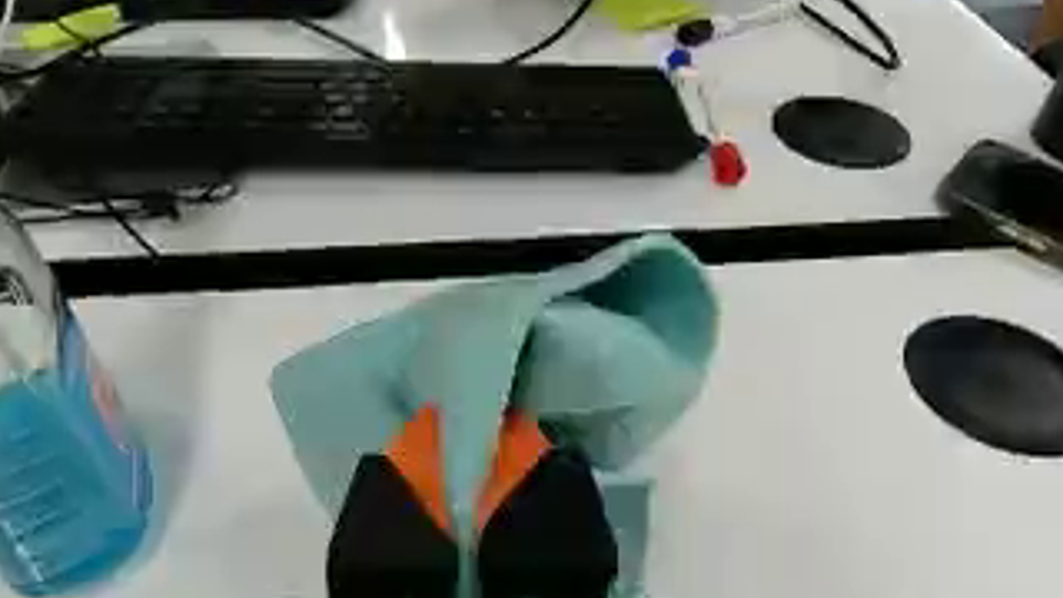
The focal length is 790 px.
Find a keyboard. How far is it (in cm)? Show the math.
Pixel: (111, 121)
Edges: (1, 122), (689, 122)
Apparent size = 689 - 1 = 688 px
Actual size ≈ 43.2 cm
Distance from the camera = focal length × actual size / apparent size = 790 × 43.2 / 688 = 49.6 cm
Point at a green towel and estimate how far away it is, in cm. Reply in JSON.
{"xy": [599, 347], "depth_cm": 16.8}
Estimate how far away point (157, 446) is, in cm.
36.5
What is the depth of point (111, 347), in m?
0.412
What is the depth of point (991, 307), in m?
0.431
